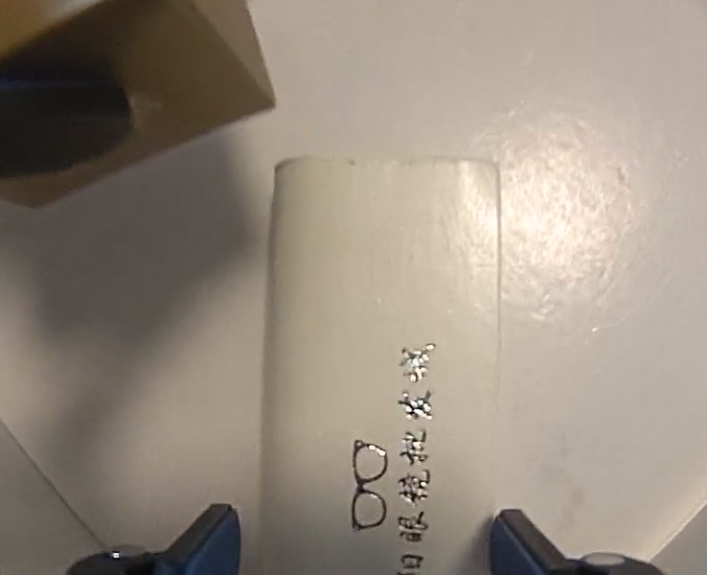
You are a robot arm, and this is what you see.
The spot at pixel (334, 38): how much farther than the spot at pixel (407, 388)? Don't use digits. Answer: eighty-four millimetres
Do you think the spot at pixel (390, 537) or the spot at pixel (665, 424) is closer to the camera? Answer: the spot at pixel (390, 537)
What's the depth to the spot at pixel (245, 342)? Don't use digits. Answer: two hundred eight millimetres
